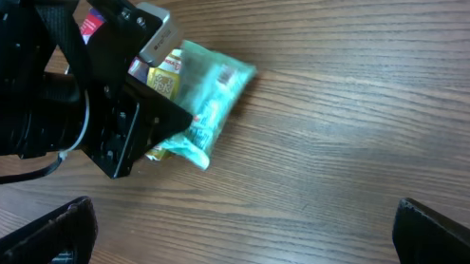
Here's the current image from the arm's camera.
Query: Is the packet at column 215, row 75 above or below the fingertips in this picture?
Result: above
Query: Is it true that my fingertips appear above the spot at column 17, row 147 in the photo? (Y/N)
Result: N
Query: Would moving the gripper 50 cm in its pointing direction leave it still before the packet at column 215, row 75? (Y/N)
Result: N
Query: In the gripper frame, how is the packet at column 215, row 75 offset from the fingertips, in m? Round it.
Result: left by 0.03 / down by 0.05 / forward by 0.26
